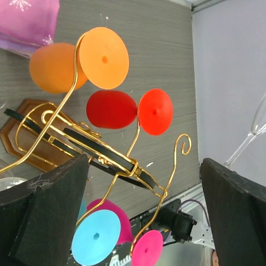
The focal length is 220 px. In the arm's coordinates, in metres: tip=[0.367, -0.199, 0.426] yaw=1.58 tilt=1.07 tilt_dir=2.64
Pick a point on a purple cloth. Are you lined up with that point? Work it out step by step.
Purple cloth: pixel (8, 19)
Spot straight below the gripper: (17, 138)
Error right in the picture ≈ -0.021 m
Error up in the picture ≈ 0.231 m
Picture right, in the arm's axes = (cos(yaw), sin(yaw)) = (cos(1.58), sin(1.58)) = (-0.009, 1.000)
Picture up, in the arm's axes = (-sin(yaw), cos(yaw)) = (-1.000, -0.009)
Move = error right × picture right + error up × picture up = -0.021 × (-0.009, 1.000) + 0.231 × (-1.000, -0.009) = (-0.231, -0.023) m
New position = tip + move = (0.367, -0.199) + (-0.231, -0.023) = (0.136, -0.222) m
Distance to move = √((-0.231)² + (-0.023)²) = 0.232 m
Lined up (within 0.02 m)? 0.232 ≥ 0.02, so no
